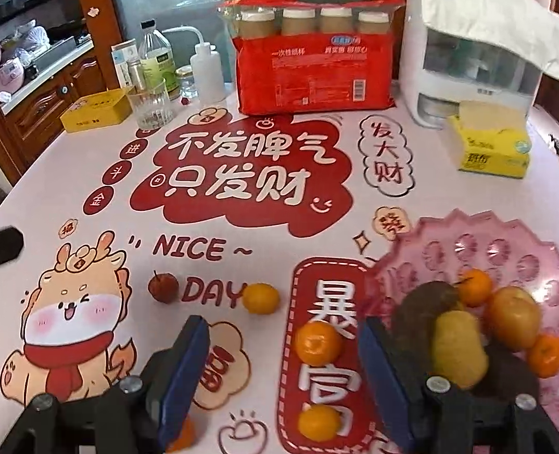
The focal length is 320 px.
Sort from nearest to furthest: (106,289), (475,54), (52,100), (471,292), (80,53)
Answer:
1. (471,292)
2. (106,289)
3. (475,54)
4. (52,100)
5. (80,53)

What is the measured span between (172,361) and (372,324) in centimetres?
6.9

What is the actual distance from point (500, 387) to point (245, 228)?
32.6cm

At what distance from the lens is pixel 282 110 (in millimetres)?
551

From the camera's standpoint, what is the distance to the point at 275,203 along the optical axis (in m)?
0.41

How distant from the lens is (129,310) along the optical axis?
0.32 m

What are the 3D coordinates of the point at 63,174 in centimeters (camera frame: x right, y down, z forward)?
(-42.4, -10.8, 51.6)

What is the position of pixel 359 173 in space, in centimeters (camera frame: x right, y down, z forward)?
(11.6, -7.8, 44.5)

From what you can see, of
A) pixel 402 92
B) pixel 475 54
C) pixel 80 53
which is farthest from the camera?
pixel 80 53

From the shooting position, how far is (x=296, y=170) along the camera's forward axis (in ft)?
1.50

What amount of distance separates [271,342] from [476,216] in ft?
0.81

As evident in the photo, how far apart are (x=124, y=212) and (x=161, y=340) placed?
0.21 m

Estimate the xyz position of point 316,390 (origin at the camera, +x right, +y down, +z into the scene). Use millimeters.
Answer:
(33, 147, 257)

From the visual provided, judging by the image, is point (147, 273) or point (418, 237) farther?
point (147, 273)

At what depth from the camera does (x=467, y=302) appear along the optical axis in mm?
261

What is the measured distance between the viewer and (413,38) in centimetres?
43.6

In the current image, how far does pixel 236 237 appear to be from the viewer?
1.247 feet

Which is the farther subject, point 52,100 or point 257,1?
point 52,100

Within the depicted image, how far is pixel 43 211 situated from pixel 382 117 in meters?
0.64

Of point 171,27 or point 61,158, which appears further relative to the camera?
point 171,27

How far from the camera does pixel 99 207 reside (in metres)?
0.44

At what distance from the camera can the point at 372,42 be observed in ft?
1.52

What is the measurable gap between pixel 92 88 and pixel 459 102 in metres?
1.88
